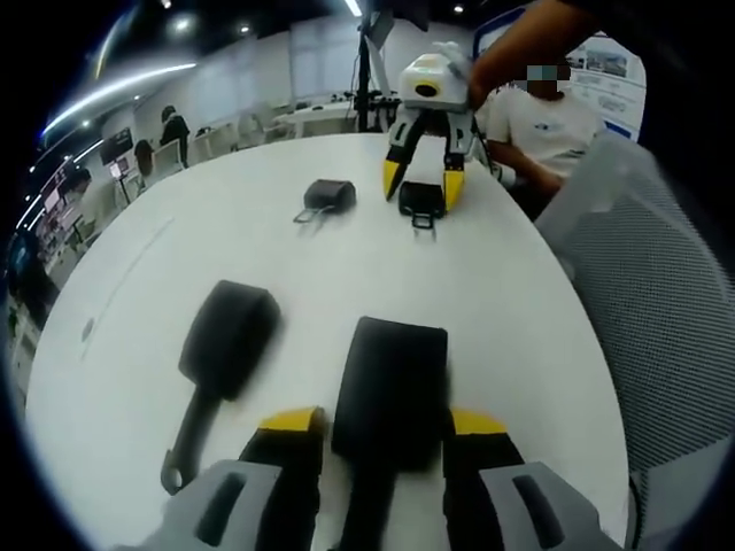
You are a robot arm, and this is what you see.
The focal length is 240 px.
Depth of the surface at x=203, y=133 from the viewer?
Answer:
Around 103.3 inches.
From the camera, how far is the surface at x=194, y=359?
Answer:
The depth is 4.6 inches.
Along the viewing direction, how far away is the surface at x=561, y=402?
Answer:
Maybe 4.7 inches.
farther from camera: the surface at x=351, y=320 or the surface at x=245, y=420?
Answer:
The surface at x=351, y=320 is more distant.
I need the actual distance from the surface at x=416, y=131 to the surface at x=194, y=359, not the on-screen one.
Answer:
About 12.7 inches, straight-line.
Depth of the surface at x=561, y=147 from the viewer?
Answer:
About 22.0 inches.
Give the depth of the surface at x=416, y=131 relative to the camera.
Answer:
The camera is 9.8 inches from the surface at x=416, y=131.
